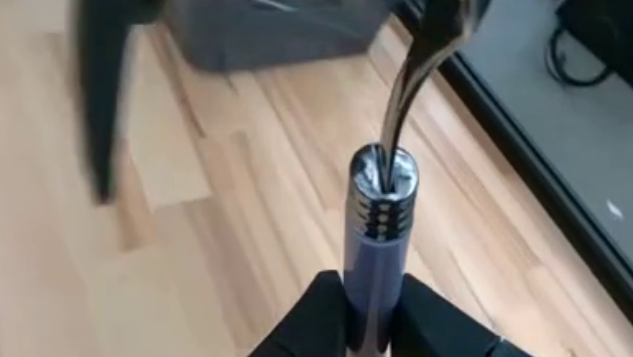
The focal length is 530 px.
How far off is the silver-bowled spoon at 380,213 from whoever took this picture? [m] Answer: Around 0.077 m.
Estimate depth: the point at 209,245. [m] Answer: Around 0.331 m.
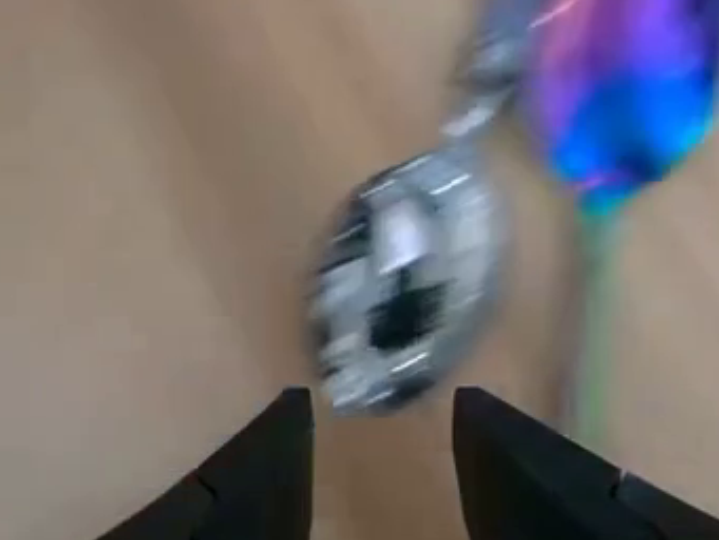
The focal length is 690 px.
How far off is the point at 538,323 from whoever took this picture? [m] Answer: Around 0.144 m.
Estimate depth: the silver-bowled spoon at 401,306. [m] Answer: Around 0.140 m.
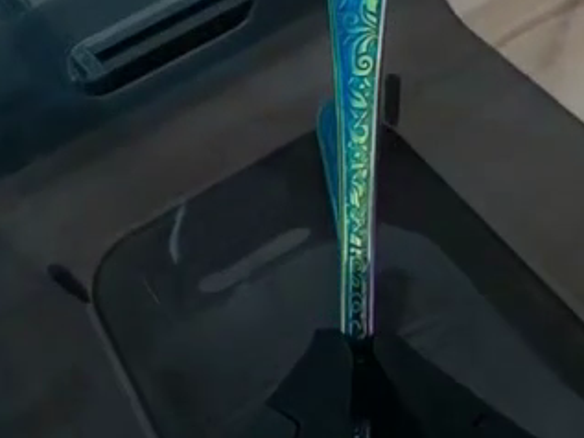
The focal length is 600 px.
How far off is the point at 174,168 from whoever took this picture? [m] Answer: Around 0.224 m.
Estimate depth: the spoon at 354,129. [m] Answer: Around 0.104 m.
